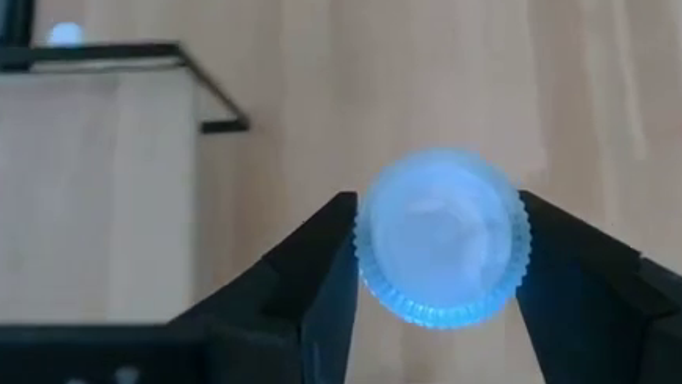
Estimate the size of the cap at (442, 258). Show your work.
Real size ≈ 3.1 cm
Edges: (442, 149), (442, 328)
Size in pixels = 328 − 149 = 179 px
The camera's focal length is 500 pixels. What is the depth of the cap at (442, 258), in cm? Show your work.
Depth = focal length × real size / size in pixels = 500 × 3.1 / 179 = 8.7 cm
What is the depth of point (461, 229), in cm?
8.6
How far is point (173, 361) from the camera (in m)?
0.034
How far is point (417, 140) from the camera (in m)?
0.459
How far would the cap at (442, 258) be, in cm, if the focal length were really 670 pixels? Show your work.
Depth = focal length × real size / size in pixels = 670 × 3.1 / 179 = 11.6 cm
